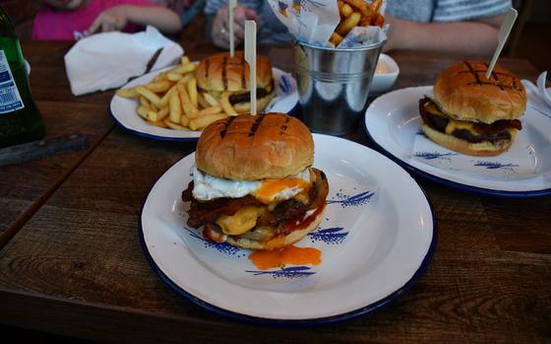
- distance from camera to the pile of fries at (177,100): 24 inches
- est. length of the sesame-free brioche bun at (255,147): 4 inches
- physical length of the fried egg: 4 inches
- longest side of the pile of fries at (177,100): 6 inches
